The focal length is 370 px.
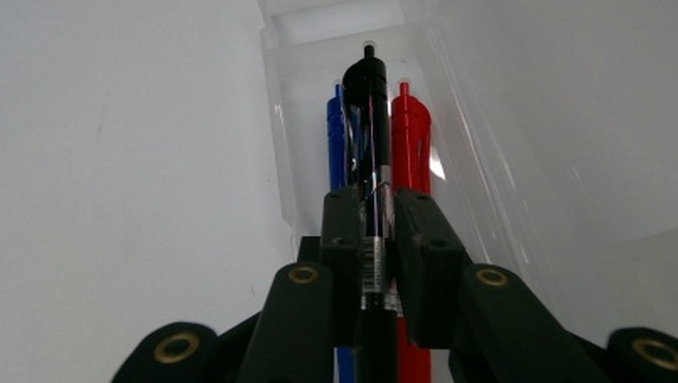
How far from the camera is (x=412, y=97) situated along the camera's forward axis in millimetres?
152

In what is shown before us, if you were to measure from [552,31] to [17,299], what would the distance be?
10.12 inches

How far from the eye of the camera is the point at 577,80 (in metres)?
0.161

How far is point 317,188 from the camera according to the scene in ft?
0.497

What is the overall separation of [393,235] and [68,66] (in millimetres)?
191

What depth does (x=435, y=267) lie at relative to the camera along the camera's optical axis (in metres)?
0.069

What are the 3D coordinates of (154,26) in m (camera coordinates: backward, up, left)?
(-0.188, 0.086, 0.096)

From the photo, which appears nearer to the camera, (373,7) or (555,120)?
(555,120)

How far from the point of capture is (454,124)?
0.157 m

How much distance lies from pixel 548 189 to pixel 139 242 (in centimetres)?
16.6

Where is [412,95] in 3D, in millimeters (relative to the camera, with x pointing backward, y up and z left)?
(-163, 43, -33)

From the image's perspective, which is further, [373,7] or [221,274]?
[373,7]

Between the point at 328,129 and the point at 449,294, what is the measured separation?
97 millimetres

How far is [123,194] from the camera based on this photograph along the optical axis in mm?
156

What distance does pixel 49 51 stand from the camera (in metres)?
0.187

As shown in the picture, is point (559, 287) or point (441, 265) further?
point (559, 287)

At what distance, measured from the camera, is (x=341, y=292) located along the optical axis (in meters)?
0.073
